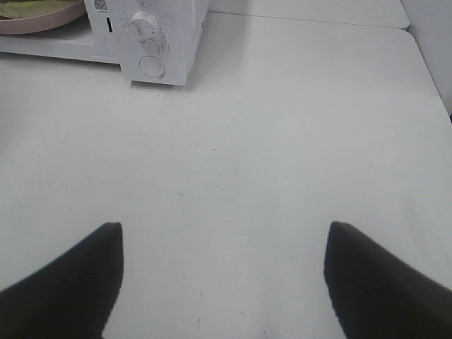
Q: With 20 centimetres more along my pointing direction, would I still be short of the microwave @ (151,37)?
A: Yes.
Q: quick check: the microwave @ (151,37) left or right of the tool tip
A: Left.
